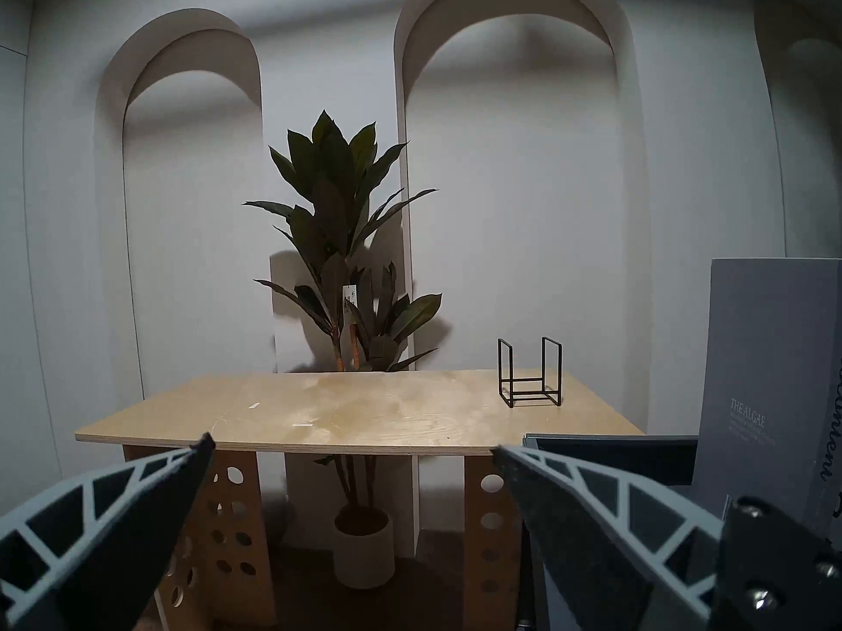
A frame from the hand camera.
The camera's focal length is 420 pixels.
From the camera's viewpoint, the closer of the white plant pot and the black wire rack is the black wire rack.
